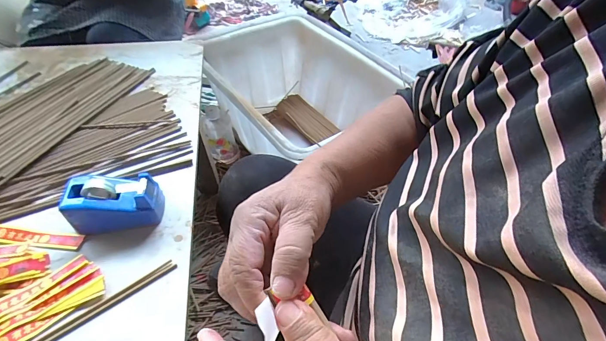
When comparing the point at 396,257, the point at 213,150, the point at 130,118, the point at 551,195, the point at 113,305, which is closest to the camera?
the point at 551,195

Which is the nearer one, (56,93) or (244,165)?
(244,165)

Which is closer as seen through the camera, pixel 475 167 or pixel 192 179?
pixel 475 167

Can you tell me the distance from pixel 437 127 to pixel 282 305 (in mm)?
172

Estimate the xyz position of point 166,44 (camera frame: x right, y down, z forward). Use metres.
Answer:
(-0.292, -0.269, 0.699)

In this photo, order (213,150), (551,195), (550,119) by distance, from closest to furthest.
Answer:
(551,195)
(550,119)
(213,150)

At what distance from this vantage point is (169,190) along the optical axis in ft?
1.450

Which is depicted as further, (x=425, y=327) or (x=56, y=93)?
(x=56, y=93)

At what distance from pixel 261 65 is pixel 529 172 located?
98.9 cm

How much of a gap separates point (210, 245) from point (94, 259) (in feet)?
1.617

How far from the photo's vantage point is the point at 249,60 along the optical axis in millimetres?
1031

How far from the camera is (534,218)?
132 mm

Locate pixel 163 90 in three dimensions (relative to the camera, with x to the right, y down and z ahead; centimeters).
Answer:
(-25.3, -14.4, 59.1)

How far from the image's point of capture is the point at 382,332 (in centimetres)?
17.9

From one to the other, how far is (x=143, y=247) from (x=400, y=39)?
153.5 centimetres

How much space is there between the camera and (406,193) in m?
0.240

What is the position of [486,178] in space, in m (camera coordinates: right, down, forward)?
(0.099, 0.005, 0.175)

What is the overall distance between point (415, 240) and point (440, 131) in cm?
9.1

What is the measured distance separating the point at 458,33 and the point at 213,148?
137.5 cm

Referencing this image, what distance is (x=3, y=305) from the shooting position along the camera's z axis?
0.330 m

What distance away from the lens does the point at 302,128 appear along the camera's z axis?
108.9cm

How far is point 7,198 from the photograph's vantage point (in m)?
0.420

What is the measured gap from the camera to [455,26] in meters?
1.669
